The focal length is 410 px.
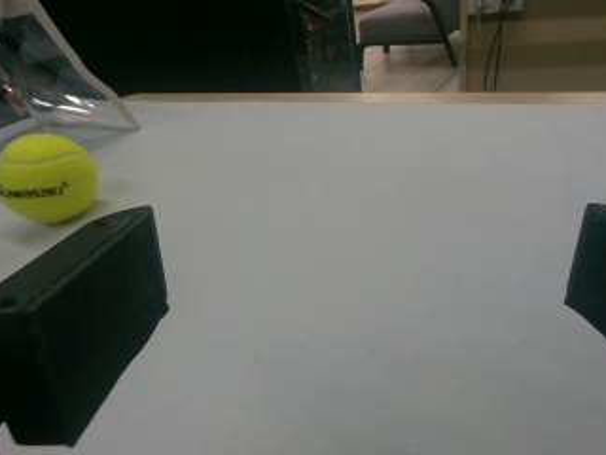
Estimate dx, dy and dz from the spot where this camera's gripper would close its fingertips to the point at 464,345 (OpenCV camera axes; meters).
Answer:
(0.048, 0.042, 0.053)

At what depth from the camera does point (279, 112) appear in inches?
18.97

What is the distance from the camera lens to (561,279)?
18.2 centimetres

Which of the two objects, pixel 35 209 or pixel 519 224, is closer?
pixel 519 224

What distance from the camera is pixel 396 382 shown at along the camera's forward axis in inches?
6.19

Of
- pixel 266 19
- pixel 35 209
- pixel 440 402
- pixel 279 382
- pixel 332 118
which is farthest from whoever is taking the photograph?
pixel 266 19

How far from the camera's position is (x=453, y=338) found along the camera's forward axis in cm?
16.8

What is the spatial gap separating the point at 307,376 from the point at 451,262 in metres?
0.095

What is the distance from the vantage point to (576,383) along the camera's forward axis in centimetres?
13.9

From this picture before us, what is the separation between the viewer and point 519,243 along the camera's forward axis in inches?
8.23

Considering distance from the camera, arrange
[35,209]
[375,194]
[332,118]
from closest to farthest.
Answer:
[375,194] → [35,209] → [332,118]

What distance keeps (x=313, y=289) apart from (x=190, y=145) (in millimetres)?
287

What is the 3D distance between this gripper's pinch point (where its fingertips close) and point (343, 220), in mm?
153

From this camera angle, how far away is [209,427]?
16.0cm

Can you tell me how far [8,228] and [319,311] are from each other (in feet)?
0.951

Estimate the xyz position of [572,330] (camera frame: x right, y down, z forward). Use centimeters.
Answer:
(10.9, 4.2, 15.7)

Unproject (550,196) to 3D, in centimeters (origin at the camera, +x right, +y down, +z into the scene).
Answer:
(15.1, -1.9, 23.9)

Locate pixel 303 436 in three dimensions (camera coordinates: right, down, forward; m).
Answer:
(0.001, 0.075, 0.147)

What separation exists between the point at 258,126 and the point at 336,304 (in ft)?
0.994

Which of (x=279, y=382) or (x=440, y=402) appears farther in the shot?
(x=279, y=382)

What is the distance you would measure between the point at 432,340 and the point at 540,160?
18.2 centimetres

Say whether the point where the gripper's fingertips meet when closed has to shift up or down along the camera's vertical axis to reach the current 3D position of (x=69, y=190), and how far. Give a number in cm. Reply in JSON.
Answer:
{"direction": "up", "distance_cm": 3.3}

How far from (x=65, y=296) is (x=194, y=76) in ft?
4.740

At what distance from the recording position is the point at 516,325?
16.6 cm

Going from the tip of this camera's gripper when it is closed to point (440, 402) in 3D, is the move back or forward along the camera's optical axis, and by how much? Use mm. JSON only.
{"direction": "forward", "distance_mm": 34}

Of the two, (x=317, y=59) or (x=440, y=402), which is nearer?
(x=440, y=402)

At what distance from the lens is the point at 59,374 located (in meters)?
0.062
